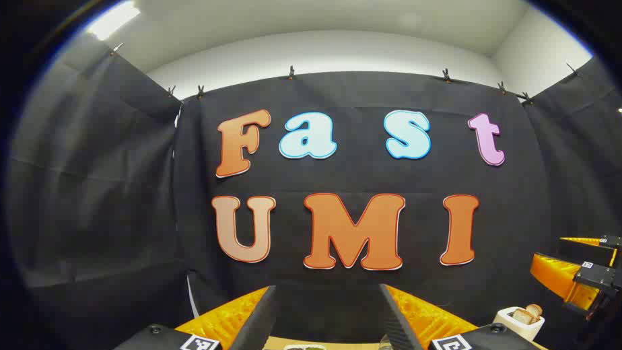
Seen from the camera, the point at (200, 221) lies at a depth of 99.8cm.
The point at (252, 212) lies at roughly 87.8cm from the camera.
The point at (480, 287) and the point at (210, 82) differ in depth, and the closer of them is the point at (480, 287).
Measured from the camera, the point at (452, 85) is 79.4cm away.
In the comparison between the point at (206, 125) and the point at (169, 243), the closer to the camera is the point at (169, 243).
Straight-line distance, the point at (210, 82) to the point at (480, 287): 192.7cm.
